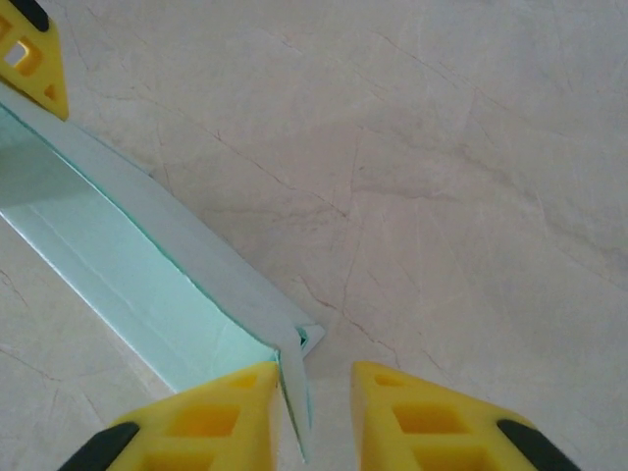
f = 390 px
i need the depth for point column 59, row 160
It's about 13.9 cm away.
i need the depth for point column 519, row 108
It's about 23.7 cm away.
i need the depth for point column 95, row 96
It's about 26.7 cm away.
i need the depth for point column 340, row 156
It's about 24.1 cm away.
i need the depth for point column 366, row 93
It's about 24.8 cm away.
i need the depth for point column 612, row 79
It's about 23.5 cm away.
